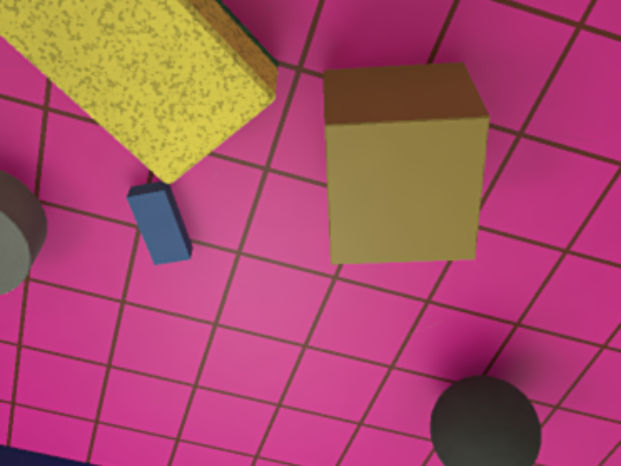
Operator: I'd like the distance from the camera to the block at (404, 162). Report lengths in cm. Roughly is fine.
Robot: 25 centimeters
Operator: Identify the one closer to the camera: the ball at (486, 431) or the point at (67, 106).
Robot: the point at (67, 106)
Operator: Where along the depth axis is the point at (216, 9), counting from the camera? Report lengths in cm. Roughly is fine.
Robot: 26 centimeters
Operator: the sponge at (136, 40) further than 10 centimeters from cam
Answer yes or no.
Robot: yes
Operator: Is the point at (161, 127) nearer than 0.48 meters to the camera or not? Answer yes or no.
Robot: yes
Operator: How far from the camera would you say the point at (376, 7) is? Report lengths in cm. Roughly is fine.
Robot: 27 centimeters
